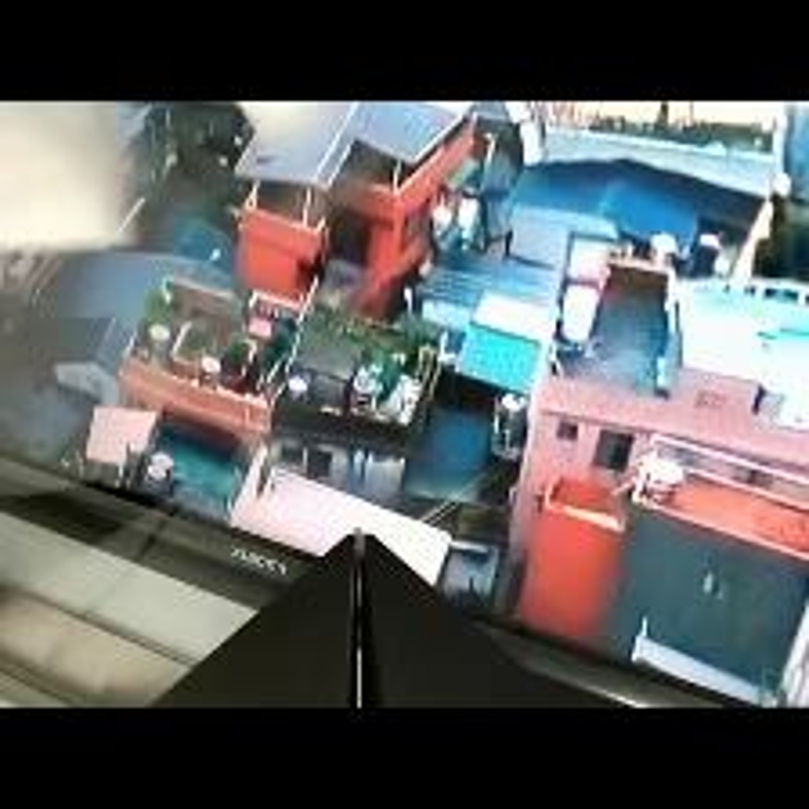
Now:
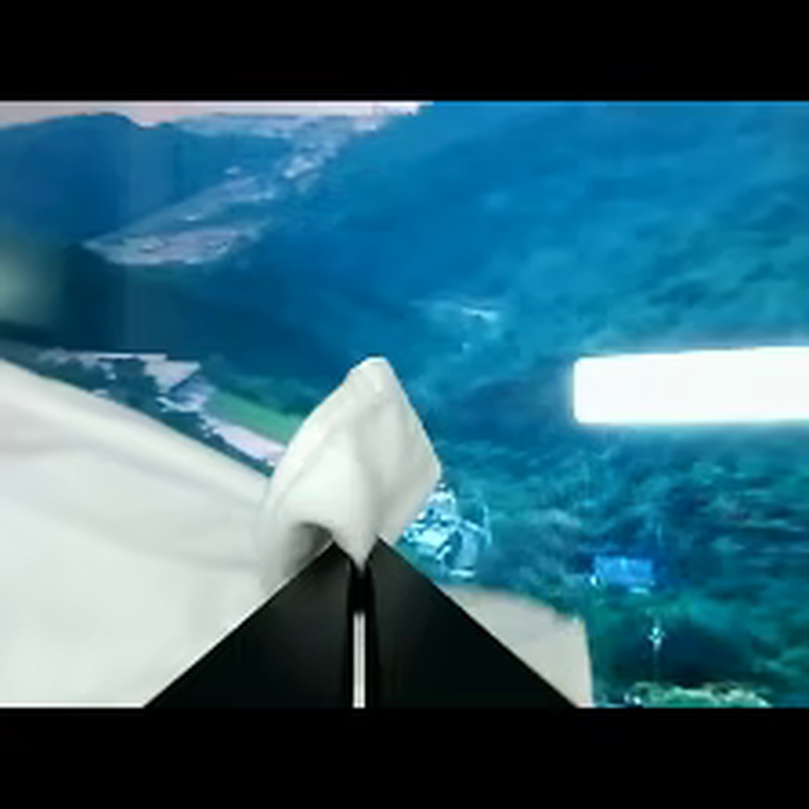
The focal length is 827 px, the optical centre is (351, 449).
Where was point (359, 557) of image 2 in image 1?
moved
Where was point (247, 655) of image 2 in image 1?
on the gripper
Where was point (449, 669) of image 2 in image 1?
on the gripper
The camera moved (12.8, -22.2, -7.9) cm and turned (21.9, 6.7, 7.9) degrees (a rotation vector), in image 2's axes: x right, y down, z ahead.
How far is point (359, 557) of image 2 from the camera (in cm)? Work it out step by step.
In image 1: it moved, so can't triangulate
Depth ≈ 15.0 cm
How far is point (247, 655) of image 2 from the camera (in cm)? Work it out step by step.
In image 1: it moves with the camera, so can't triangulate
Depth ≈ 11.7 cm
